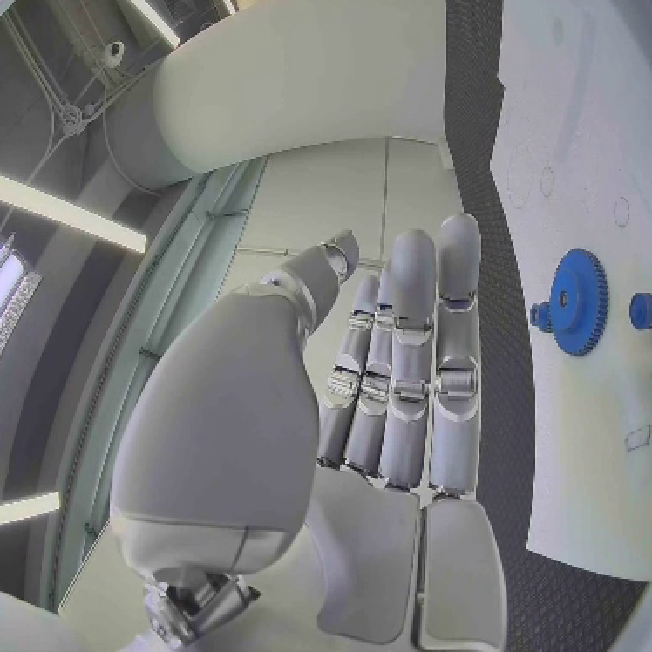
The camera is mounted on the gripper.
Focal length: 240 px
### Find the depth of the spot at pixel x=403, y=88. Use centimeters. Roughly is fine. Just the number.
91

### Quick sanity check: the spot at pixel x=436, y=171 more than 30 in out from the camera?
yep

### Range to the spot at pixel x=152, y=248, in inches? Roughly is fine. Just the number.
57

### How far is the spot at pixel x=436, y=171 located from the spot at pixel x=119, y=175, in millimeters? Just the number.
2440

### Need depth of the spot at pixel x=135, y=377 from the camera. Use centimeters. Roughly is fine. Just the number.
136

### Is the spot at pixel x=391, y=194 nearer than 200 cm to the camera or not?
yep

